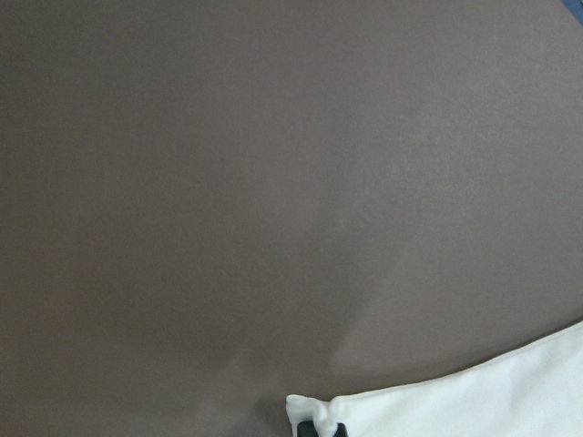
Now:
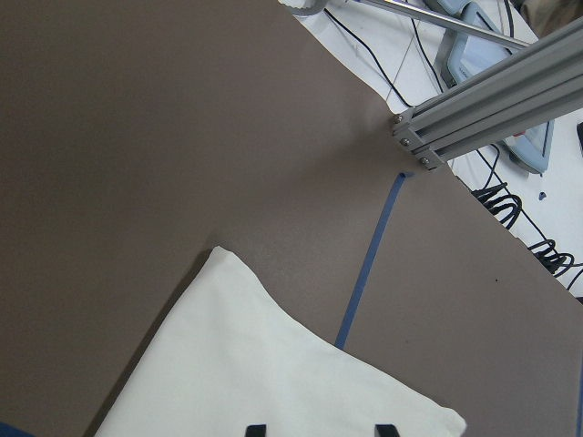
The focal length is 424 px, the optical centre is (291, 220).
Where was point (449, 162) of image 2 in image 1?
out of view
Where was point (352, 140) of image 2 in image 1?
out of view
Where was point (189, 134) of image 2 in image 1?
out of view
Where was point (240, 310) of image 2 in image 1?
out of view
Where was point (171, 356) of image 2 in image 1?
out of view
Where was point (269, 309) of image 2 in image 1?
out of view
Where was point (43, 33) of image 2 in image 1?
out of view
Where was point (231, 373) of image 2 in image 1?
out of view
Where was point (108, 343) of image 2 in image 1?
out of view
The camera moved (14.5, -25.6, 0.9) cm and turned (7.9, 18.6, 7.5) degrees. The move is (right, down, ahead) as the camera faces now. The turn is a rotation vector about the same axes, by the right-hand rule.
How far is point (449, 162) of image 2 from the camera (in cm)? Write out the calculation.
In image 1: out of view, so can't triangulate
Depth by eye: about 67.0 cm
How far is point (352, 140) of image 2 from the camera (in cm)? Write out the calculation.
In image 1: out of view, so can't triangulate
Depth by eye: about 42.4 cm
